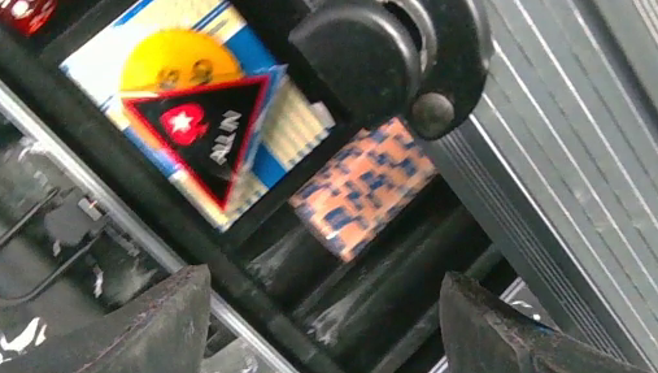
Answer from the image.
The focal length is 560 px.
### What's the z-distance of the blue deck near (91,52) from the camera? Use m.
0.218

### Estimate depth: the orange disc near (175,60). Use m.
0.223

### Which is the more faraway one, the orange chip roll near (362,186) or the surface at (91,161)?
orange chip roll near (362,186)

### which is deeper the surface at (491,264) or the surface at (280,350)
surface at (491,264)

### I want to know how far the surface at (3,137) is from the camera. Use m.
0.238

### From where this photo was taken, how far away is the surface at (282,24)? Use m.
0.238

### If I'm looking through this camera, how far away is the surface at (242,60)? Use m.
0.232

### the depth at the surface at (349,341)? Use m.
0.280

